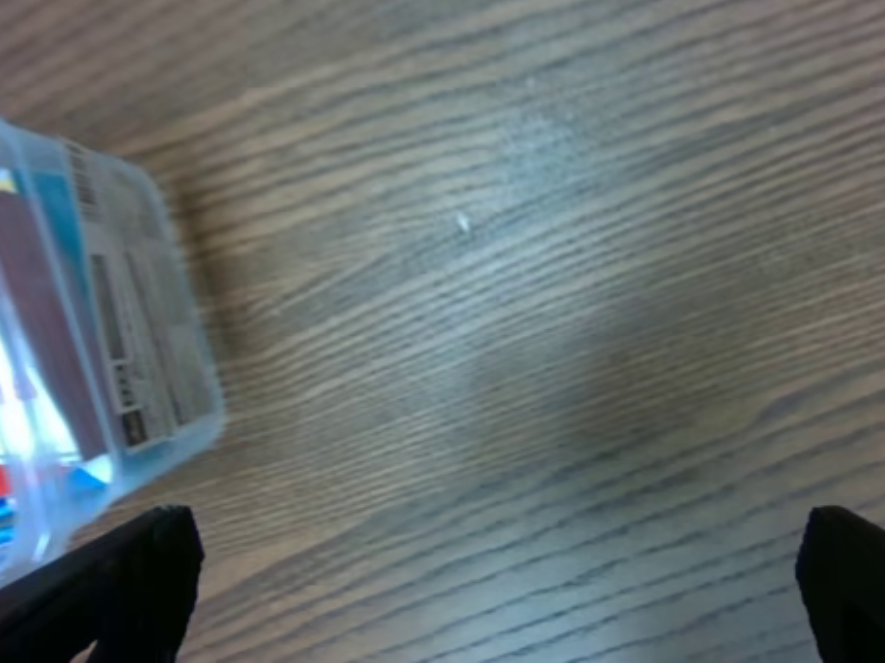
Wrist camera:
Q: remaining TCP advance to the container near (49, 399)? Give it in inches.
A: Roughly 2.4 inches.
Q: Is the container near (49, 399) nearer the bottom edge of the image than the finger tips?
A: No.
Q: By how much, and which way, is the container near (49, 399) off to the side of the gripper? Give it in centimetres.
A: Left: 11.2 centimetres.
